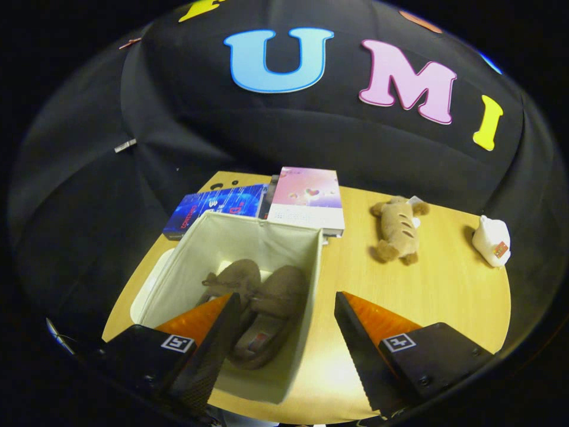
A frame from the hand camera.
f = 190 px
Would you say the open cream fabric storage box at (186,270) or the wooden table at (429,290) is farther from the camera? the wooden table
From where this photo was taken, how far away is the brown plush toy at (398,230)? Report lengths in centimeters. Around 39.6 cm.
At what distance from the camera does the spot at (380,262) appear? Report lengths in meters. Depth: 0.399 m.
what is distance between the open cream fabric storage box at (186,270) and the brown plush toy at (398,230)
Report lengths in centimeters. Around 44.1 cm, point to point.
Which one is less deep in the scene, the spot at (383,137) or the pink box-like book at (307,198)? It looks like the pink box-like book at (307,198) is nearer.
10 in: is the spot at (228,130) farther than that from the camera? Yes
